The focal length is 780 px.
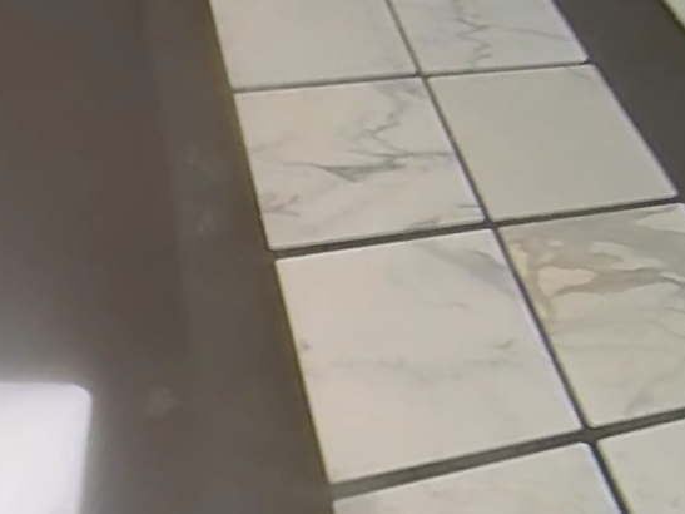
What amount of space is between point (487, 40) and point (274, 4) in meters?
0.35

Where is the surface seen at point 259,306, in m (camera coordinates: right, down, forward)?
(-0.100, 0.060, 0.951)

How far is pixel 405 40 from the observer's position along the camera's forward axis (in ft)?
4.03

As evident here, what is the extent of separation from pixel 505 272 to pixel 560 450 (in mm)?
236

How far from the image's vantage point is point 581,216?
3.425 feet

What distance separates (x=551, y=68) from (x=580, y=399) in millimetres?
553

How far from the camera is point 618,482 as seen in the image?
832 millimetres

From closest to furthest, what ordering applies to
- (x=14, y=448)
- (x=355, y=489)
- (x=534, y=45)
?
(x=14, y=448) → (x=355, y=489) → (x=534, y=45)

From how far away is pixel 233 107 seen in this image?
115.5cm

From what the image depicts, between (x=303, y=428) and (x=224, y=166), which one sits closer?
(x=303, y=428)

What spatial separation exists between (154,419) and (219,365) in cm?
9.6

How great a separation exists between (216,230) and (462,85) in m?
0.45

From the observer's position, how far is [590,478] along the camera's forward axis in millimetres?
830

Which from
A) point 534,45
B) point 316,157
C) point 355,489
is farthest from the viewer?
point 534,45

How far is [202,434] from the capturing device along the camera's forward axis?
84.2 cm

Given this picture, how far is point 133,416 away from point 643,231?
0.69 meters

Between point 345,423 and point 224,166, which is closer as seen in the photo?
point 345,423

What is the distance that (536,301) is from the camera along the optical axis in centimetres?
95.8

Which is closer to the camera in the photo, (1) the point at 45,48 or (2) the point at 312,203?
(2) the point at 312,203

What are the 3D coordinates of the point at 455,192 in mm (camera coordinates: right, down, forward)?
(153, -88, 1052)

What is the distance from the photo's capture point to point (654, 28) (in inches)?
51.54

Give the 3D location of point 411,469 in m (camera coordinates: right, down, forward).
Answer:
(0.074, 0.227, 0.830)

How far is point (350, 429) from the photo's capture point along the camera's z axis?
0.86m
